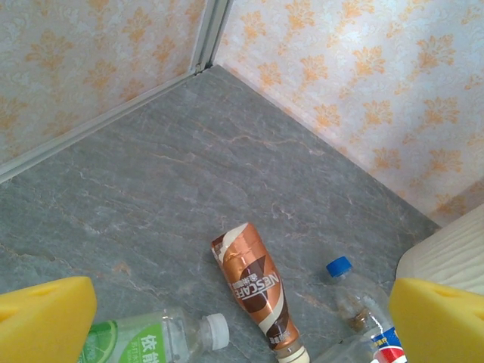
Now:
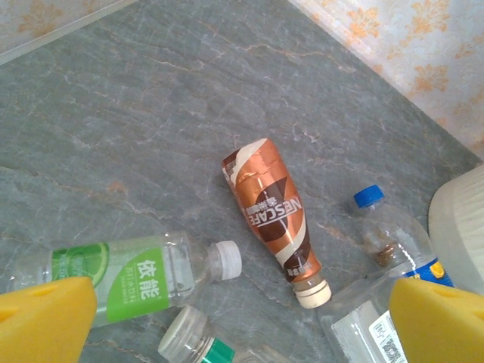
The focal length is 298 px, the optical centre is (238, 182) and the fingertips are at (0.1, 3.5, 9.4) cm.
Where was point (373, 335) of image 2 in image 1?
out of view
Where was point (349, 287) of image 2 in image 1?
[328, 352]
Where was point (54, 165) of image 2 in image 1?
[68, 250]
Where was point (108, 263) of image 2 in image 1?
[116, 339]
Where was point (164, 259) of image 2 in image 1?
[163, 333]
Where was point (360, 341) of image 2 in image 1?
out of view
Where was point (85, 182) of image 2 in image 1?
[94, 264]
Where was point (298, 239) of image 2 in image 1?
[277, 309]
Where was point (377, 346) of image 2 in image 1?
out of view
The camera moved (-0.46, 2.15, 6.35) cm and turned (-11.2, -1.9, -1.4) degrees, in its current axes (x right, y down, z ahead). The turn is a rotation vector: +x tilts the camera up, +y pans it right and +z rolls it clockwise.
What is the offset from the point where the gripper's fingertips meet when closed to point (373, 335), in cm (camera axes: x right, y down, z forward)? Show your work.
Same point in image 1: out of view, so can't triangulate
Depth ≈ 25.1 cm
Right of the camera ≈ 11.5 cm
Down from the camera ≈ 13.0 cm
Offset = (right, down, depth) − fingertips = (11.5, 13.0, 25.1) − (0.1, 3.5, 9.4) = (11.4, 9.5, 15.7) cm
If I closed now, would that point be between the fingertips? no
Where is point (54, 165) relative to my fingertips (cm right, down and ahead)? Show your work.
Same point in image 1: (68, 250)
Lens distortion: small
Without the rotation = (68, 250) rotated by (11.2, 1.9, 1.4) degrees = (84, 186)
Disparity in x = 84 − 54 = 30 px
Pixels from centre = 84 − 238 = -154 px
Depth = (focal length × move right − pixels from centre × move ahead) / disparity = (298 × (-0.46) − (-154) × 6.35) / 30 = (-137.08 − (-977.9)) / 30 = 840.82 / 30 = 28.0 cm
Right of the camera ≈ -17.5 cm
Down from the camera ≈ -1.6 cm
Offset = (right, down, depth) − fingertips = (-17.5, -1.6, 28.0) − (0.1, 3.5, 9.4) = (-17.6, -5.1, 18.6) cm
If I closed now, would that point be between the fingertips? no
